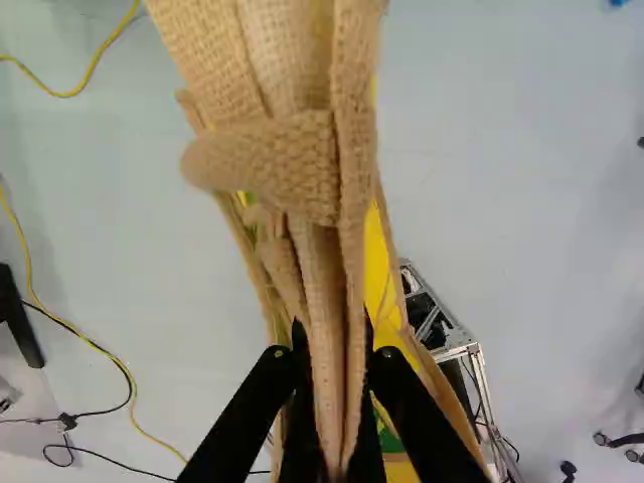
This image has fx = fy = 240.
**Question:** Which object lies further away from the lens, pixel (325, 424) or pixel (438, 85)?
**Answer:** pixel (438, 85)

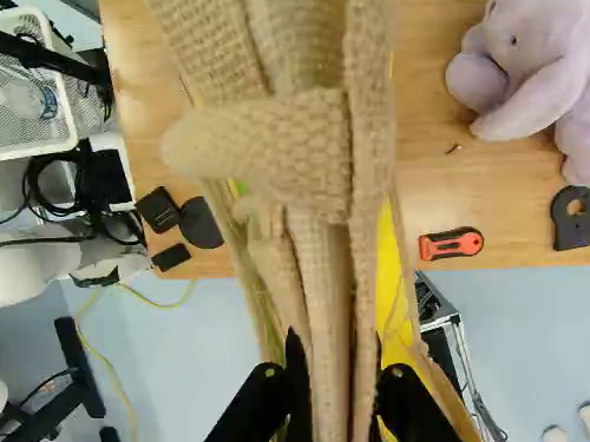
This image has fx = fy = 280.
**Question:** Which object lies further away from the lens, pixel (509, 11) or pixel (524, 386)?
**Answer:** pixel (524, 386)

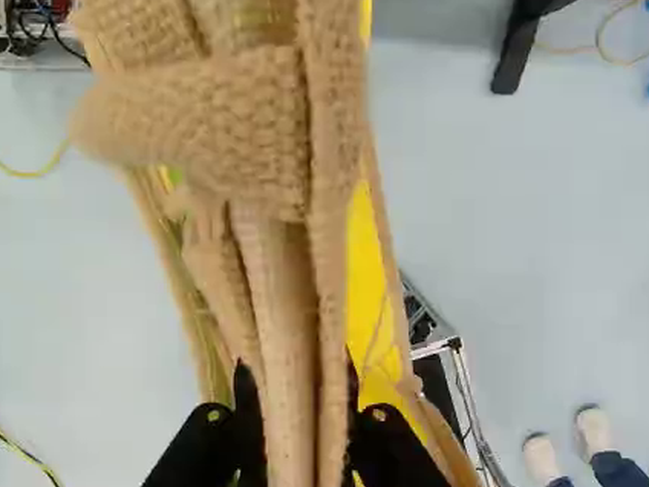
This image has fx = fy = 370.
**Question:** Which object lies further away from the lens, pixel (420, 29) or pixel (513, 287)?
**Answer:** pixel (513, 287)

